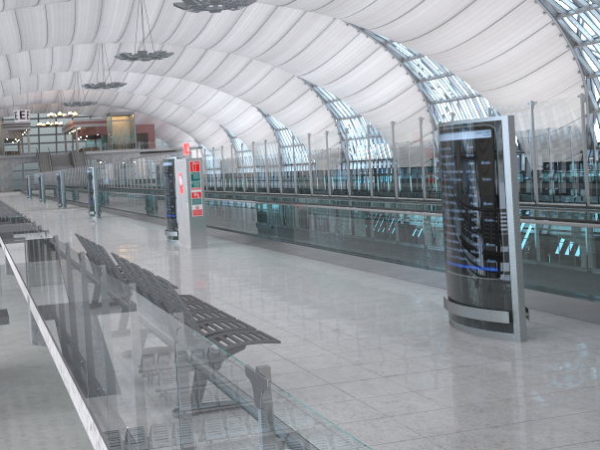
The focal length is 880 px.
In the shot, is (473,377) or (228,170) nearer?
(473,377)

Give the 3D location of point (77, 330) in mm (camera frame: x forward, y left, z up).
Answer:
(6367, 1617, -765)

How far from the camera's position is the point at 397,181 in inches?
596

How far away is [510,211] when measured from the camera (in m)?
7.49

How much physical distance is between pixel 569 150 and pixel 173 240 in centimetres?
1036

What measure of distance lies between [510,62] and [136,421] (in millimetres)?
52634

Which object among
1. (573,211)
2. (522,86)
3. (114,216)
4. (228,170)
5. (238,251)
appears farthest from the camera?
(522,86)

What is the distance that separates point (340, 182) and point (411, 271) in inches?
243

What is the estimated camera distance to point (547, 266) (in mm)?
8967

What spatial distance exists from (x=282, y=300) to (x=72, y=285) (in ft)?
13.8

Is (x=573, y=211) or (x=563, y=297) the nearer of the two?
(x=563, y=297)

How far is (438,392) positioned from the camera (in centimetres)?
608

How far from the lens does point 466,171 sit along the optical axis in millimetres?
7781

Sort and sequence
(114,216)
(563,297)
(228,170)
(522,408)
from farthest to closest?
(114,216), (228,170), (563,297), (522,408)

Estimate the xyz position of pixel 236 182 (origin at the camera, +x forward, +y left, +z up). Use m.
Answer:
(23.99, 1.72, 1.15)

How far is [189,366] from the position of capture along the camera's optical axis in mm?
2998

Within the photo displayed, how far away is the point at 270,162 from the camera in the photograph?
21.2m

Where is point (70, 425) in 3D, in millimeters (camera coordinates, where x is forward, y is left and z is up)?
(23271, 6064, -5299)

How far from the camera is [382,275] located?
40.0ft

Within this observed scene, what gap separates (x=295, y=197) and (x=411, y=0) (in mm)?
34486

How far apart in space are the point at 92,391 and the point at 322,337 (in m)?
2.86

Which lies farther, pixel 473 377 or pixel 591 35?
pixel 591 35

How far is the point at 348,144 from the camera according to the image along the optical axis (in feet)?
55.4
